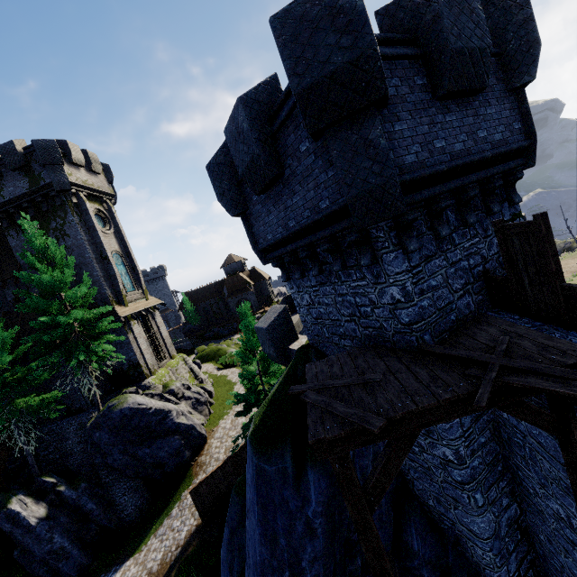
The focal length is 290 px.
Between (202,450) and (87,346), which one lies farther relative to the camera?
(202,450)

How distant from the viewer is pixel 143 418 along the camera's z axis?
1936cm

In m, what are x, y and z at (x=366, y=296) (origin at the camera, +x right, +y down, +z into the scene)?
(1.77, 0.17, 6.56)

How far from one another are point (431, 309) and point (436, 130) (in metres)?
3.48

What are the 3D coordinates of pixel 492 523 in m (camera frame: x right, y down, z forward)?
(4.46, 5.13, 6.30)

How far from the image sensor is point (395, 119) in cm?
507

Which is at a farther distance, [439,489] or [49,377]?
[49,377]

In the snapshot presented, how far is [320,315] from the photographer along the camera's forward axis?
8672 millimetres

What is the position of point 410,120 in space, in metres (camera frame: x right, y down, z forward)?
(2.22, -3.05, 5.24)

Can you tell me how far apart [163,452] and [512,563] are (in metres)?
19.6

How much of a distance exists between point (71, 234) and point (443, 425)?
90.0 feet

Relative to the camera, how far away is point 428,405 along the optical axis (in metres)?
4.18

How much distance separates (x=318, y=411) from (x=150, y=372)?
937 inches

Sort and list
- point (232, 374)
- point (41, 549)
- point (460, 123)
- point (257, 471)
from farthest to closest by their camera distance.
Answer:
point (232, 374)
point (41, 549)
point (257, 471)
point (460, 123)

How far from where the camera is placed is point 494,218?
23.0ft

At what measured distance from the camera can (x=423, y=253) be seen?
5.86m

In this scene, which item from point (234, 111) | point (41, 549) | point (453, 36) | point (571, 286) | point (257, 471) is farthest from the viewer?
point (41, 549)

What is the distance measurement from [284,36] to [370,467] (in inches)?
341

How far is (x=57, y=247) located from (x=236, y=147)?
17.3 meters

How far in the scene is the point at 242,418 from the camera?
78.1 feet

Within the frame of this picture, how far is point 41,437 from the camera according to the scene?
70.0 ft

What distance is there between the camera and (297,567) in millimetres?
6121

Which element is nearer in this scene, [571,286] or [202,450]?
[571,286]
